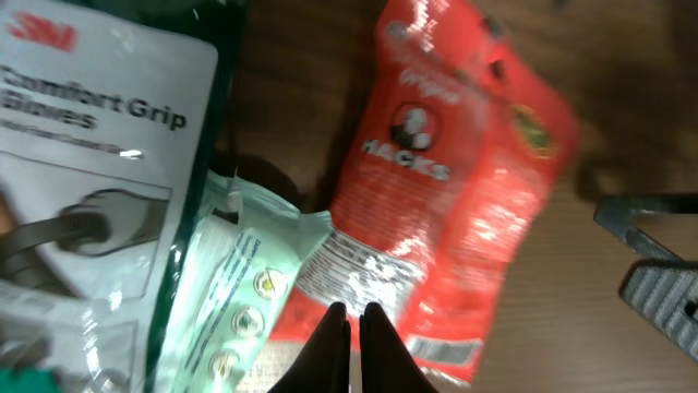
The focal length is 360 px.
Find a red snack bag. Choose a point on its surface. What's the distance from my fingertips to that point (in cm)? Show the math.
Where the fingertips would meet: pixel (347, 322), depth ≈ 9.5 cm
Red snack bag: pixel (466, 143), depth ≈ 13.2 cm
Forward = object depth − fingertip depth = 13.2 − 9.5 = 3.7 cm
Right of the fingertips ≈ 4.4 cm
Down from the fingertips ≈ -5.4 cm
Distance = √(forward² + right² + down²) = √(3.7² + 4.4² + (-5.4)²) = 7.9 cm
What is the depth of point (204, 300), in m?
0.13
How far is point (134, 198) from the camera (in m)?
0.11
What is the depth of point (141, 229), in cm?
11.0
